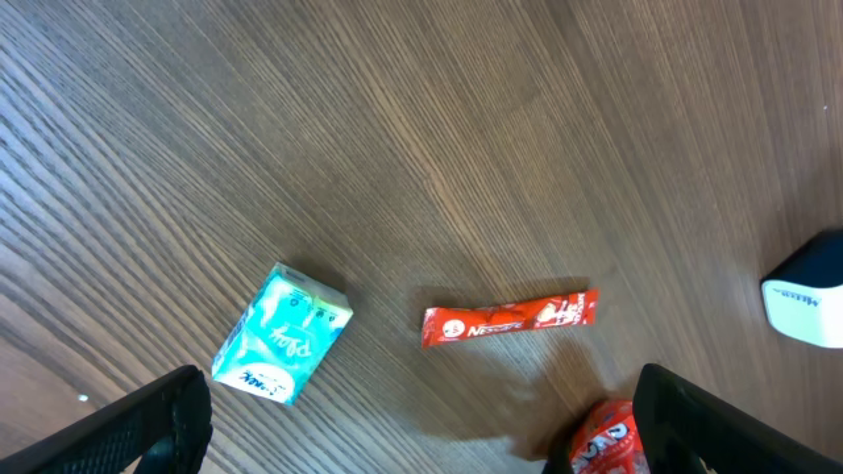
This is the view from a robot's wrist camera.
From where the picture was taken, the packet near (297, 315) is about 24.4 cm away.
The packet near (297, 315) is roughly 5.2 cm across.
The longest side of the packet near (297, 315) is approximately 7.4 cm.
